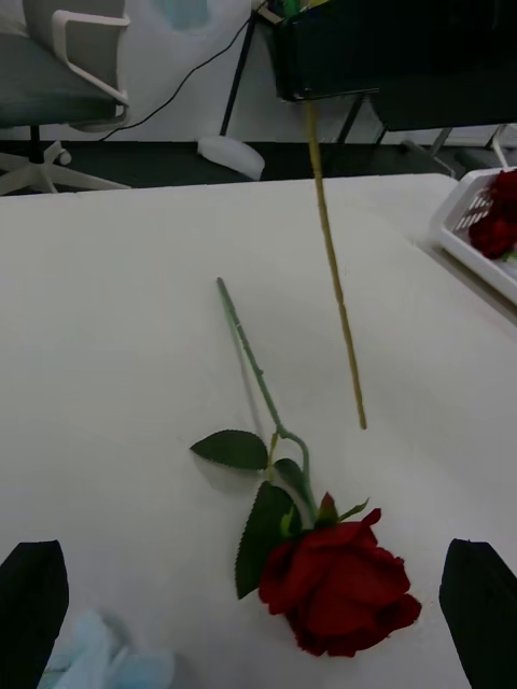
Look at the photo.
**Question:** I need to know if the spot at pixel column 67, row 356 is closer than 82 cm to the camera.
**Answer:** Yes.

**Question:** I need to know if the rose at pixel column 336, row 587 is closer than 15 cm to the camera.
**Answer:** No.

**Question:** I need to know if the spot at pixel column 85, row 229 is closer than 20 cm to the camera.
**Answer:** No.

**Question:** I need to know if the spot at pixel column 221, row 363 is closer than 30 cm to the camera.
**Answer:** No.

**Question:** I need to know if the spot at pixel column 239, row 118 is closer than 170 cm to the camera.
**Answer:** No.

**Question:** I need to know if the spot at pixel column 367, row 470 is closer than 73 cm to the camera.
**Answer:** Yes.

